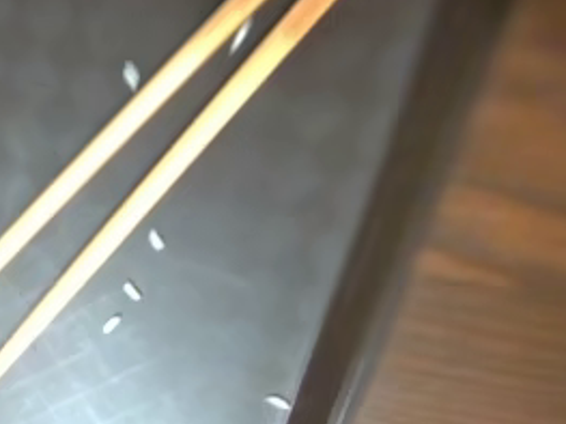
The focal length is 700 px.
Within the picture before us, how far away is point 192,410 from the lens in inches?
8.75

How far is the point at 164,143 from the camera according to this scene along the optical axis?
204mm

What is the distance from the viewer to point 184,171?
0.675 feet

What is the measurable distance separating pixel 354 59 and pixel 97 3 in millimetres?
72

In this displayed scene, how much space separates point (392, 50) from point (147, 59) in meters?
0.066

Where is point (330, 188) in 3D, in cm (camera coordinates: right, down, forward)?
(1.2, -0.6, 20.8)

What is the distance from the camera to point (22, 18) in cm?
19.6

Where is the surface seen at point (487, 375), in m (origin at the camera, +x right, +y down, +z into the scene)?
(0.059, 0.049, 0.224)

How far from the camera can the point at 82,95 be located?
0.201 meters

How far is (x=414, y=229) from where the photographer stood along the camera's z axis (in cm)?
21.4

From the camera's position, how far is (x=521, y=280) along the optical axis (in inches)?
8.59

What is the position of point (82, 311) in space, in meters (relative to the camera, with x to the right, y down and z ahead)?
(-0.063, 0.031, 0.214)

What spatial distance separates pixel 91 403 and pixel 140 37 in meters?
0.117

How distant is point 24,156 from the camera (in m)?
0.204

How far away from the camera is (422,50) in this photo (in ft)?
0.658

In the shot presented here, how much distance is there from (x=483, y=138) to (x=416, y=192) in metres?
0.022

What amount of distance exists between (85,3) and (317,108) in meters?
0.072

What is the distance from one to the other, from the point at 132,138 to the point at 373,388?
0.349 feet
